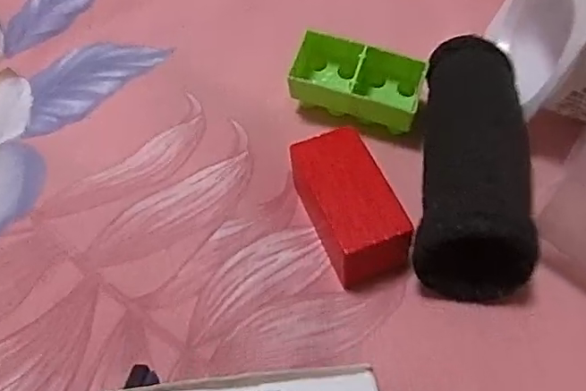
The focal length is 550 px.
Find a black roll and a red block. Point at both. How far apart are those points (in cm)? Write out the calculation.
Black roll: pixel (475, 244), depth ≈ 12.7 cm
Red block: pixel (366, 232), depth ≈ 13.7 cm
Offset in the image plane ≈ 2.6 cm
Depth offset = 13.7 - 12.7 = 1.0 cm
Straight-line distance = √(offset in the image plane² + depth offset²) = √(2.6² + 1.0²) = 2.8 cm
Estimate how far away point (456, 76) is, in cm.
15.5
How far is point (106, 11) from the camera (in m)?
0.220
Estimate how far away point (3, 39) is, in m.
0.221
